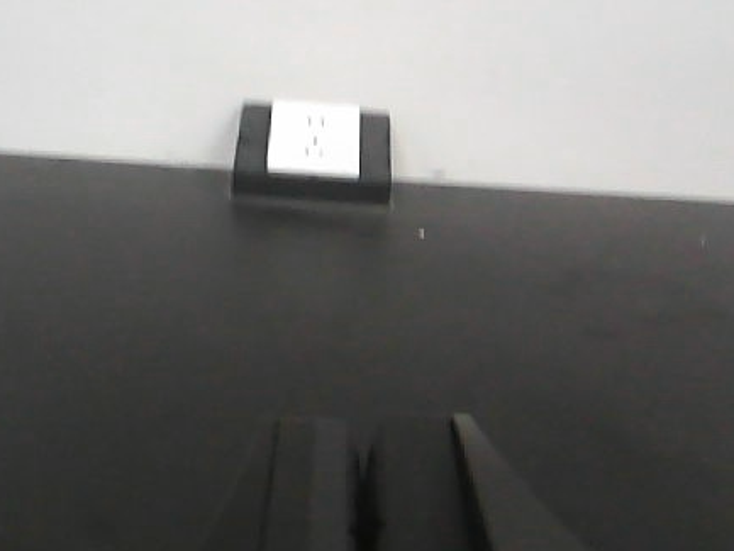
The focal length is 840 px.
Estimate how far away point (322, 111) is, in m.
0.822
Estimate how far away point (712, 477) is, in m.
0.438
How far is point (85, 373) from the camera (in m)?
0.478
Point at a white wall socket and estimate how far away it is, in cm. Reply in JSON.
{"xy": [312, 136], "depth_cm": 80.0}
